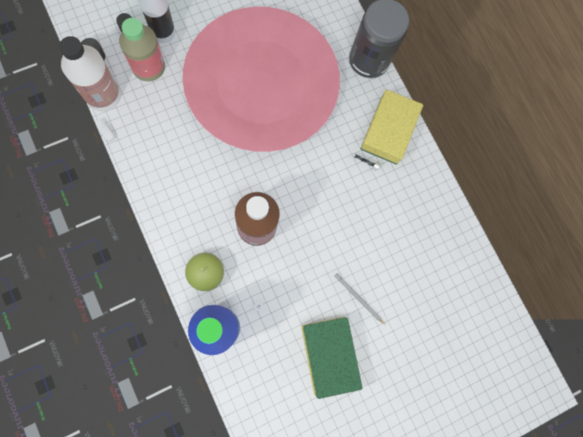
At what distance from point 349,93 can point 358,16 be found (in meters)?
0.152

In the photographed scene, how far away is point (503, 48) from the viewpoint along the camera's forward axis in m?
1.104

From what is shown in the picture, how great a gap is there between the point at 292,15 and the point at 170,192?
378mm

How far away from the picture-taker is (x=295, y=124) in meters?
0.844

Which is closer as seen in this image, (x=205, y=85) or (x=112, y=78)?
(x=112, y=78)

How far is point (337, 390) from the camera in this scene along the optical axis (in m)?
0.738

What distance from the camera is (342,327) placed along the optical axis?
2.484 feet

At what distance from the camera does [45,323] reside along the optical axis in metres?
1.459

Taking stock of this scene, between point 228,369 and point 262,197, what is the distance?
0.281 metres

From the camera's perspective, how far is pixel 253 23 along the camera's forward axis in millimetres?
872

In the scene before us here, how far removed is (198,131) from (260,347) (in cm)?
37.1

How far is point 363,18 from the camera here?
2.557ft

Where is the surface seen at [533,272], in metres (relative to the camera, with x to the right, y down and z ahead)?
(0.663, 0.149, 1.366)

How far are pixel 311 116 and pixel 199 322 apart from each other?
15.83 inches

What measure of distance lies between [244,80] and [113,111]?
0.745 feet

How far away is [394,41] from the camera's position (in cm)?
77.4

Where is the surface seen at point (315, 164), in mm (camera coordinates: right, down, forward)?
(40, -92, 843)

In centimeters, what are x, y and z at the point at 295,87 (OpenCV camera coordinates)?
(0.7, -22.8, 86.4)

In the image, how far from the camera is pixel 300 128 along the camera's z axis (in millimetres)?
839
